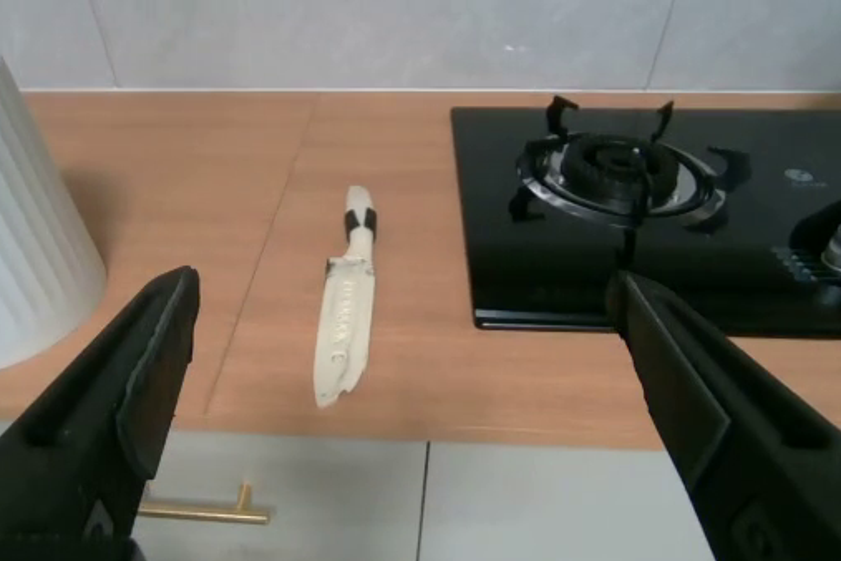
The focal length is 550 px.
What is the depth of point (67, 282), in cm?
43.1
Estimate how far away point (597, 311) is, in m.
0.434
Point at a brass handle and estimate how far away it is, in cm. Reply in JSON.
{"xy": [228, 513], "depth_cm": 49.0}
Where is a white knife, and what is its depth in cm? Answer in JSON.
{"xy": [342, 349], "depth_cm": 39.3}
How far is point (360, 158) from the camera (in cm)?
61.9
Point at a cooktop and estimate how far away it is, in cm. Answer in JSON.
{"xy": [737, 201], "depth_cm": 54.4}
